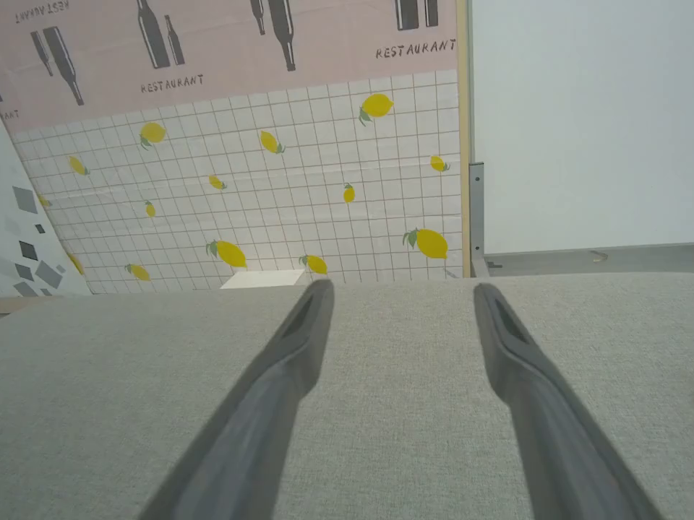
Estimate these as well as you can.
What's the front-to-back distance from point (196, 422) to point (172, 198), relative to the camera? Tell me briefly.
I'd say 79 centimetres.
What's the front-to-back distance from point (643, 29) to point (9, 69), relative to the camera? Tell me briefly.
I'd say 23 centimetres.
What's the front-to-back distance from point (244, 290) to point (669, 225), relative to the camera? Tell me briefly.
I'd say 43 centimetres.
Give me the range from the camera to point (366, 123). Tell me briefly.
About 87 centimetres from the camera.
